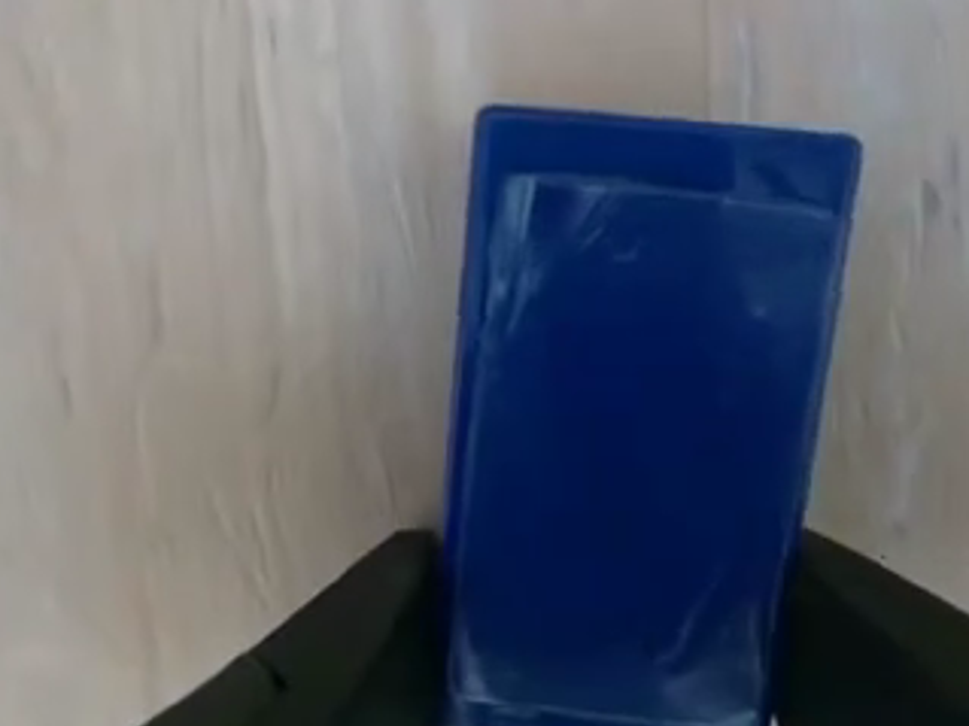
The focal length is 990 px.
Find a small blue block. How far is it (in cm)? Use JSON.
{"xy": [657, 229], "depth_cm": 8.3}
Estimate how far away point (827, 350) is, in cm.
8.4
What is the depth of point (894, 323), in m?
0.092
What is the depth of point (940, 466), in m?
0.095
